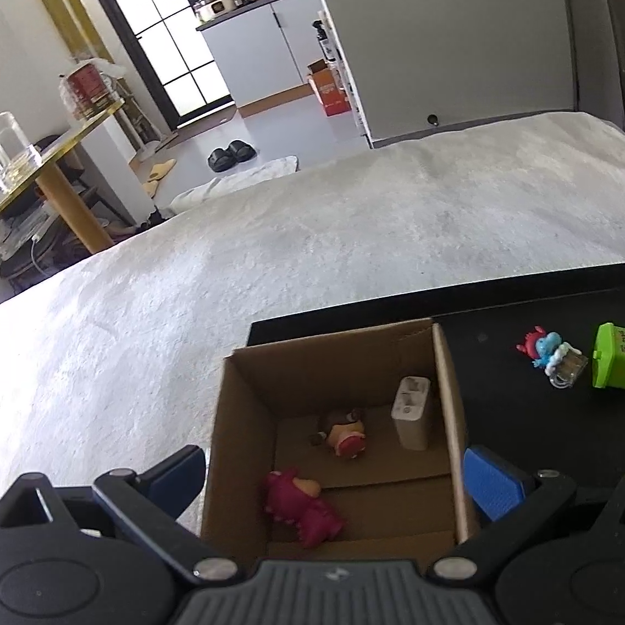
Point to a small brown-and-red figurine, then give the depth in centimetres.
x=341, y=430, 29.3 centimeters
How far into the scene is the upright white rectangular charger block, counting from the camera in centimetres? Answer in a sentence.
The upright white rectangular charger block lies at roughly 26.3 centimeters from the camera.
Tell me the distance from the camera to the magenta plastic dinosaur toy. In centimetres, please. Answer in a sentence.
The picture puts the magenta plastic dinosaur toy at a depth of 26.7 centimeters.
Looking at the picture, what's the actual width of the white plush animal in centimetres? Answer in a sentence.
This photo doesn't show any white plush animal.
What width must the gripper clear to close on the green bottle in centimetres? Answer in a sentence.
The camera can't see the green bottle from here.
